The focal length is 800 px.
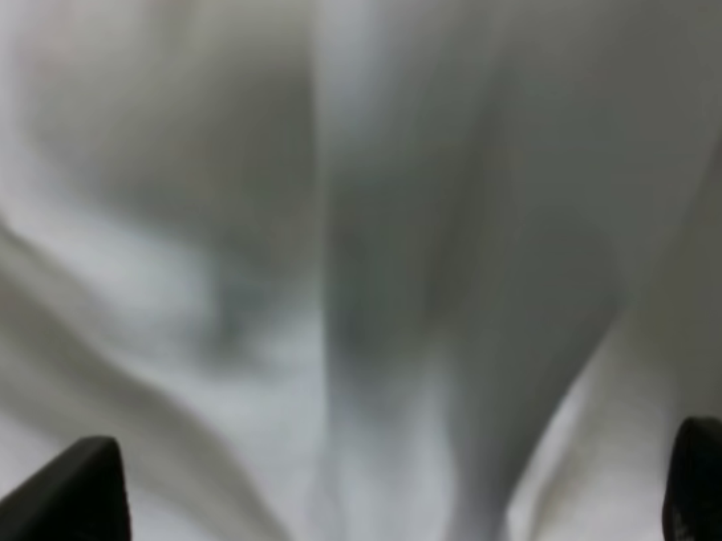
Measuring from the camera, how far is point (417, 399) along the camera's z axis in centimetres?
14.5

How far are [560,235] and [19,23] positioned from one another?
0.09 meters

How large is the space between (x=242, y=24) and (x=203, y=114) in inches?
0.61

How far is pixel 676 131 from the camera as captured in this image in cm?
12.1

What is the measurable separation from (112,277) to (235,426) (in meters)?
0.04

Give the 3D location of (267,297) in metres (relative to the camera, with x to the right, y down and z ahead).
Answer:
(-0.016, 0.005, 0.141)

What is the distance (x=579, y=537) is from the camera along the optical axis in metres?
0.15

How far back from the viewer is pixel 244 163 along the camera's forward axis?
13.3cm

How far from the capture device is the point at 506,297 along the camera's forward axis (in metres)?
0.14

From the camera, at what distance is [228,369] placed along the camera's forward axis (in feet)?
0.48

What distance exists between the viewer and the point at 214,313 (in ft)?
0.47

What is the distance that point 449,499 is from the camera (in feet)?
0.49

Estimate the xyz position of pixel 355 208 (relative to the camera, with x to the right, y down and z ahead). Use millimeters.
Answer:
(-1, -10, 133)

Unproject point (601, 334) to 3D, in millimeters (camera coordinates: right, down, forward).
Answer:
(41, 11, 137)

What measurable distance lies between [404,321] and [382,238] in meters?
0.02

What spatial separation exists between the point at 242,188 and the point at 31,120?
0.118ft

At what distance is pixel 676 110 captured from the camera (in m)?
0.12

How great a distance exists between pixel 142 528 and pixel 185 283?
0.05 m
